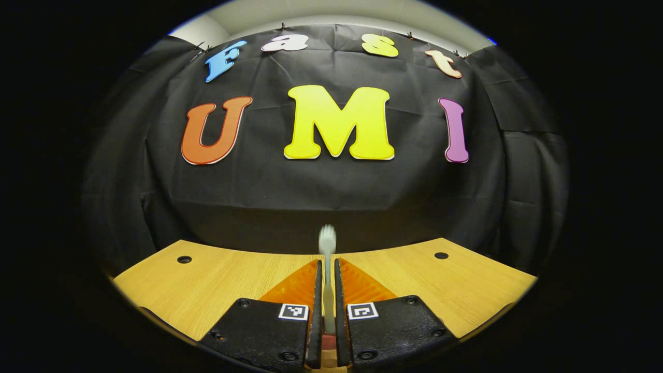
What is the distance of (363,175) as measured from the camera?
0.462m

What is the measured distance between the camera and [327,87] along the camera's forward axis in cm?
45.6

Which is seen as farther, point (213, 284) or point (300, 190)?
point (300, 190)

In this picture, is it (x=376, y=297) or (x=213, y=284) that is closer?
(x=376, y=297)

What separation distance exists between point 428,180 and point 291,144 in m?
0.451

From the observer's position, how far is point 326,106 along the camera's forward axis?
0.456m

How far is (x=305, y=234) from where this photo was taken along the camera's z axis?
1.495 ft

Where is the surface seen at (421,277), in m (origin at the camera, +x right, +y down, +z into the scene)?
(0.228, 0.241, 0.313)

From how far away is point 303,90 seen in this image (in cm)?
44.9

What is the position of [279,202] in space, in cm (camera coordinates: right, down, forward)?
(-13.7, 3.2, 44.0)

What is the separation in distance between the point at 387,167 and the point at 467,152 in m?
0.394

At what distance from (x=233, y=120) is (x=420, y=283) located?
0.745m

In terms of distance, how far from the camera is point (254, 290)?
272mm

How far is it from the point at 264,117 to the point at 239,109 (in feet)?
0.375

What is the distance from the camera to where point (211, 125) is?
1.370ft

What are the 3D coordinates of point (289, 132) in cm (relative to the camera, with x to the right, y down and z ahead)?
(-12.0, -19.9, 44.9)

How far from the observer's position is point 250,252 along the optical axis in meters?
0.449

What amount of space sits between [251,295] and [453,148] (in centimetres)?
78.7

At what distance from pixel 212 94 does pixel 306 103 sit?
404mm

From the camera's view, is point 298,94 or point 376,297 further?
point 298,94

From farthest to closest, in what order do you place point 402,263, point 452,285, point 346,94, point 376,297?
1. point 346,94
2. point 402,263
3. point 452,285
4. point 376,297

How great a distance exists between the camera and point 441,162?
48.0cm

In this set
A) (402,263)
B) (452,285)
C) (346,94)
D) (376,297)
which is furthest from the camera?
(346,94)
